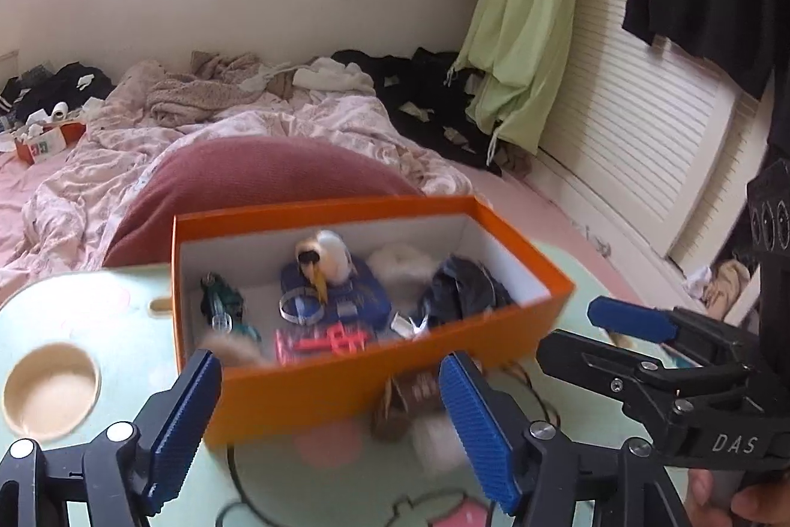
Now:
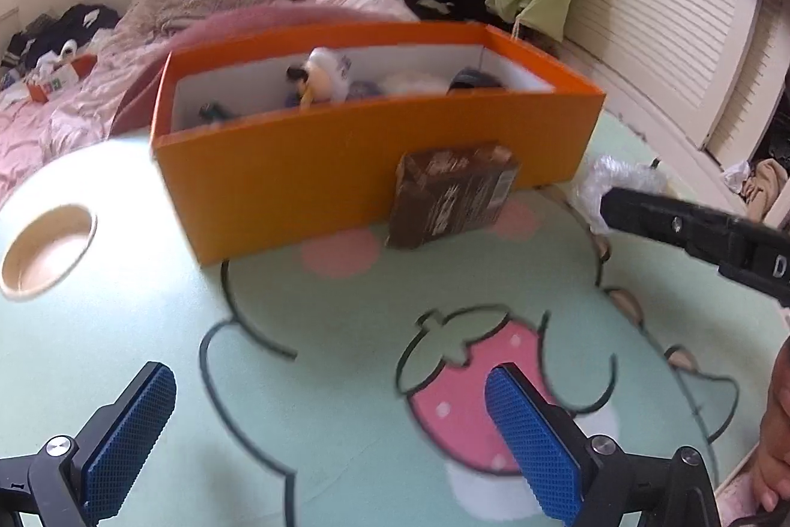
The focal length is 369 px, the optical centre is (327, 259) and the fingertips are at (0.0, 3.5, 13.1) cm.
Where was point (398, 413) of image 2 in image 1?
out of view
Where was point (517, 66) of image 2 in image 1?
[496, 241]
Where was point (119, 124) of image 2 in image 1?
[115, 255]
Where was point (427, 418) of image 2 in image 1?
out of view
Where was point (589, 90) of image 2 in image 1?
[561, 286]
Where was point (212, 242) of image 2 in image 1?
[219, 431]
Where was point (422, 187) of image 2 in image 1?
[406, 411]
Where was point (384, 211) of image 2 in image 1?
[369, 407]
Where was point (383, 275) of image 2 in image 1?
[365, 467]
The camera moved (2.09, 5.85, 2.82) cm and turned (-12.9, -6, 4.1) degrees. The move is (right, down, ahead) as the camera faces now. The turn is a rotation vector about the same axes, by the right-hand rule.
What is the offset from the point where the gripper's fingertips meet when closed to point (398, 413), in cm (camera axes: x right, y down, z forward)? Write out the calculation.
Match in image 1: out of view, so can't triangulate
Estimated depth ≈ 11.9 cm
Right of the camera ≈ 2.5 cm
Down from the camera ≈ 5.3 cm
Offset = (right, down, depth) - fingertips = (2.5, 5.3, 11.9) - (0.0, 3.5, 13.1) = (2.5, 1.8, -1.2) cm
Is that point where the fingertips would close? maybe
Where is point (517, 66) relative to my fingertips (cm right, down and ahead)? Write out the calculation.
Match in image 1: (496, 241)
Lens distortion: too large to triangulate
Estimated depth ≈ 21.6 cm
Right of the camera ≈ 13.9 cm
Down from the camera ≈ -14.1 cm
Offset = (right, down, depth) - fingertips = (13.9, -14.1, 21.6) - (0.0, 3.5, 13.1) = (13.9, -17.6, 8.5) cm
Is that point where the fingertips would close? no
